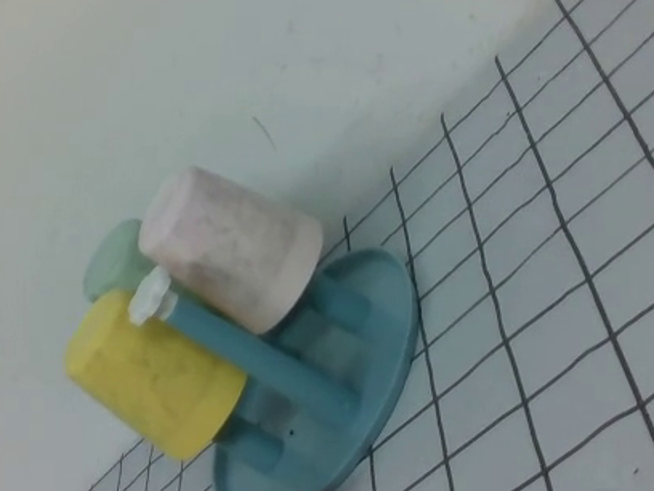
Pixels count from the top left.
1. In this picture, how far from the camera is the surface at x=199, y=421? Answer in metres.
Around 0.449m
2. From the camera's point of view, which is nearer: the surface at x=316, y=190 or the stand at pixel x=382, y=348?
The stand at pixel x=382, y=348
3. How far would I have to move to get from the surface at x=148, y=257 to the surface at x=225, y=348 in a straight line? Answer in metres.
Around 0.063m
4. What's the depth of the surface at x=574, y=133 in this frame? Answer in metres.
Around 0.451m
